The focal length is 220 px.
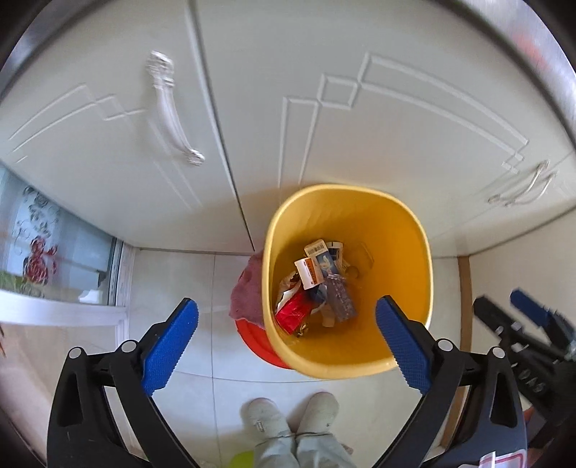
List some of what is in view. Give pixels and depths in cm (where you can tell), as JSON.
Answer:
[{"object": "red wrapper", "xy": [293, 314], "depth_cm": 31.6}, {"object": "patterned glass sliding door", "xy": [47, 252]}, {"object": "yellow plastic trash bin", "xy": [392, 230], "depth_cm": 28.9}, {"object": "yellow waste bin", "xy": [407, 259], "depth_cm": 27.3}]

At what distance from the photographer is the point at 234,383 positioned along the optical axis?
1.899 feet

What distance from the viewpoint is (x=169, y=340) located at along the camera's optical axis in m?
0.08

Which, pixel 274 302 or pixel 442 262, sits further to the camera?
pixel 442 262

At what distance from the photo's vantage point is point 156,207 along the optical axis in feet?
1.07

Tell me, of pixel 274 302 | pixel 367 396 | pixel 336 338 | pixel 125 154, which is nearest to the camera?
pixel 125 154

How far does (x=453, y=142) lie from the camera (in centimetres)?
15.1

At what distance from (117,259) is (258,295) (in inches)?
22.44

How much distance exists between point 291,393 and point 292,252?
19.88 inches

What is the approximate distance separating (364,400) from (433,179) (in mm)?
741

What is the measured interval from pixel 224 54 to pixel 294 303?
0.32 meters

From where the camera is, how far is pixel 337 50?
9.5 centimetres

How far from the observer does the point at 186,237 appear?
0.49 metres

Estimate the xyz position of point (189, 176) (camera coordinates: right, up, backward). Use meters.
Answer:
(-0.116, 0.072, -0.242)

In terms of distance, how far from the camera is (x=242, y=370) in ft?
1.95

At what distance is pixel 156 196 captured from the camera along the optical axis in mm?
287

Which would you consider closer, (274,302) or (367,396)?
(274,302)

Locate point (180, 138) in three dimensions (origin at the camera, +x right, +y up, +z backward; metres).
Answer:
(-0.090, 0.083, -0.159)
